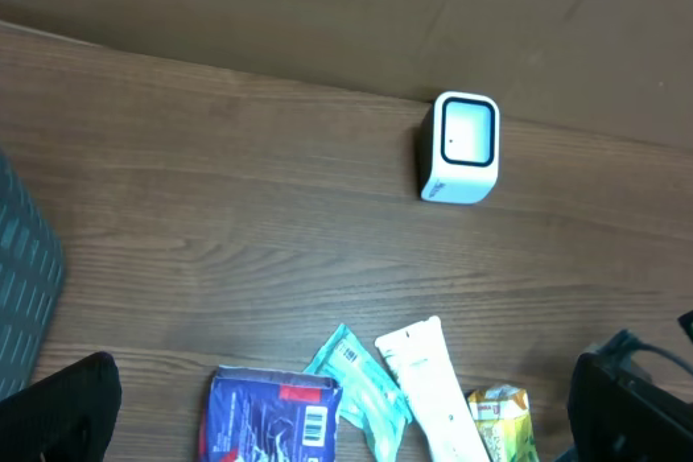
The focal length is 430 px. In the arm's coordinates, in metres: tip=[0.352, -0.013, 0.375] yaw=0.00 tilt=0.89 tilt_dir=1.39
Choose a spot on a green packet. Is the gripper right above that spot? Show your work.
Green packet: pixel (375, 409)
Where the gripper would land: (255, 402)
Gap right in the picture ≈ 0.122 m
Gap up in the picture ≈ -0.004 m
Picture right, in the arm's axes = (cos(yaw), sin(yaw)) = (cos(0.00), sin(0.00)) = (1.000, 0.000)
Picture up, in the arm's axes = (-sin(yaw), cos(yaw)) = (0.000, 1.000)
Move = gap right * picture right + gap up * picture up = 0.122 * (1.000, 0.000) + (-0.004) * (0.000, 1.000) = (0.122, -0.004) m
Goal = tip + move = (0.352, -0.013) + (0.122, -0.004) = (0.474, -0.017) m
Length of the move = sqrt(0.122^2 + (-0.004)^2) = 0.122 m
Lined up (within 0.02 m)? 0.122 >= 0.02, so no
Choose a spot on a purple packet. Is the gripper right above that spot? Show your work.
Purple packet: pixel (272, 408)
Where the gripper would land: (255, 402)
Gap right in the picture ≈ 0.015 m
Gap up in the picture ≈ -0.005 m
Picture right, in the arm's axes = (cos(yaw), sin(yaw)) = (cos(0.00), sin(0.00)) = (1.000, 0.000)
Picture up, in the arm's axes = (-sin(yaw), cos(yaw)) = (0.000, 1.000)
Move = gap right * picture right + gap up * picture up = 0.015 * (1.000, 0.000) + (-0.005) * (0.000, 1.000) = (0.015, -0.005) m
Goal = tip + move = (0.352, -0.013) + (0.015, -0.005) = (0.367, -0.018) m
Length of the move = sqrt(0.015^2 + (-0.005)^2) = 0.016 m
Lined up (within 0.02 m)? 0.016 < 0.02, so yes
